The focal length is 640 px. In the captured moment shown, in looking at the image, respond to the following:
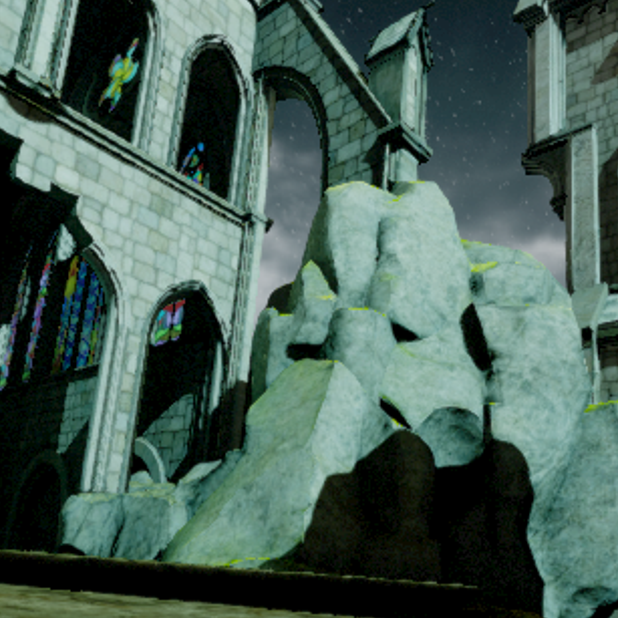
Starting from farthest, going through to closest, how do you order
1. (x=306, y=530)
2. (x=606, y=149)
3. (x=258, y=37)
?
(x=258, y=37) > (x=606, y=149) > (x=306, y=530)

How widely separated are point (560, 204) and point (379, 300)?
804cm

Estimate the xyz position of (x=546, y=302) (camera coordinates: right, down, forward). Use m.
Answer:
(4.56, -0.05, 12.60)

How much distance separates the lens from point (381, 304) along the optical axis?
438 inches

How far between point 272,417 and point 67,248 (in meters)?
17.3

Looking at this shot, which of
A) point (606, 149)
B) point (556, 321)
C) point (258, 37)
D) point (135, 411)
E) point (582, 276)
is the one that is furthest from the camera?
point (258, 37)

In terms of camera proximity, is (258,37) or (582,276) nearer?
(582,276)

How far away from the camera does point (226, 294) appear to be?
15759 mm

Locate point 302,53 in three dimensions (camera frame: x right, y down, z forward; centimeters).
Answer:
(-16, -615, 1712)

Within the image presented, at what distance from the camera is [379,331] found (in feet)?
35.1

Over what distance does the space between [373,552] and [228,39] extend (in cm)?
1406

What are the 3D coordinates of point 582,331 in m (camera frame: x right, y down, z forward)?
(5.86, 0.54, 13.98)

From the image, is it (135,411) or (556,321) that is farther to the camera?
(135,411)

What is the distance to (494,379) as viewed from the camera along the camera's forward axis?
35.5ft

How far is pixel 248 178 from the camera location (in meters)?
17.1

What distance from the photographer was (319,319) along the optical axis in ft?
36.2

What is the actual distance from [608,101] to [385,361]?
10.7m

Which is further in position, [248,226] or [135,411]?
[248,226]

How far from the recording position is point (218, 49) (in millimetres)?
17844

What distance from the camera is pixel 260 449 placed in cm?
975

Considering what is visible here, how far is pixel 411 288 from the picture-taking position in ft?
37.7

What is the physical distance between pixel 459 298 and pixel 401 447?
341 centimetres

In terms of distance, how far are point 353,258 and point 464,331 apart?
2343 mm
